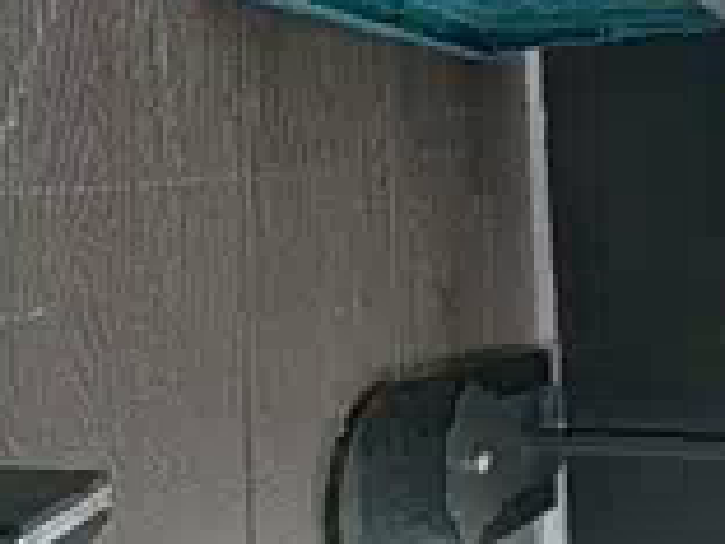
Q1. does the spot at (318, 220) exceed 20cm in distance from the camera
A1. yes

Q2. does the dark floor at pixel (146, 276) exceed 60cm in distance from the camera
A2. no

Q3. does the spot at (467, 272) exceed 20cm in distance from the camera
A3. yes

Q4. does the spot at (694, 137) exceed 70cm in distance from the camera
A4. no

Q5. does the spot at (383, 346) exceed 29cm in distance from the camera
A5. yes

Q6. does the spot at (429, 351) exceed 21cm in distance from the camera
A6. yes

